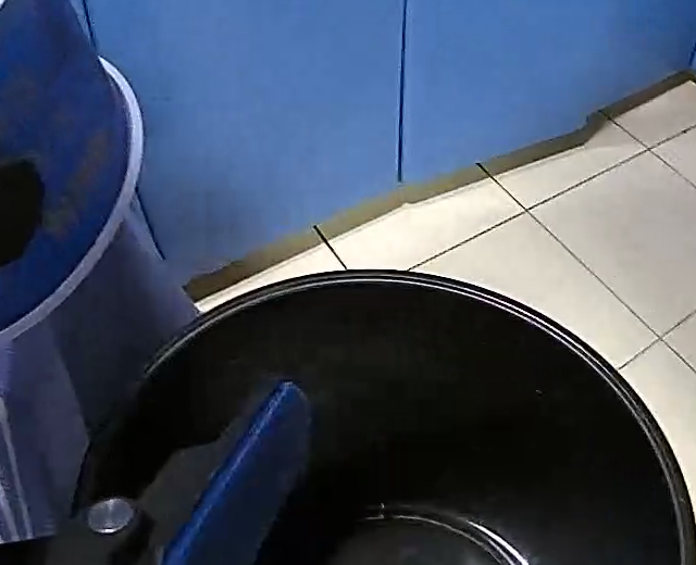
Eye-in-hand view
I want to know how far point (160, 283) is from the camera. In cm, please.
approx. 35.4 centimeters
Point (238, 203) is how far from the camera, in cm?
approx. 86.0 centimeters
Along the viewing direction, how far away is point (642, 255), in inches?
approx. 37.7 inches
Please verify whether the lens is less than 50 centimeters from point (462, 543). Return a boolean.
true
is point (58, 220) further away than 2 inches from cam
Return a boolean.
true
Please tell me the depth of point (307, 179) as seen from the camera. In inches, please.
approx. 35.1 inches
